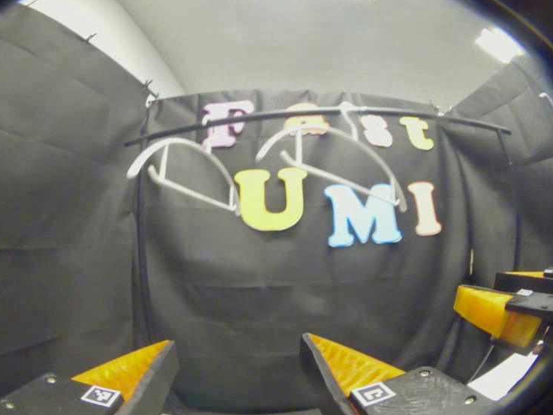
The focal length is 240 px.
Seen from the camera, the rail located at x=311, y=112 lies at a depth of 47.2 cm.
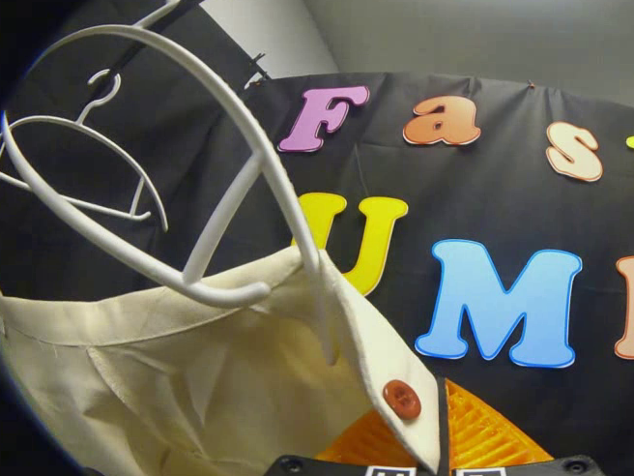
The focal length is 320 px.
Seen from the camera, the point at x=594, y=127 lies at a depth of 59.1 cm.
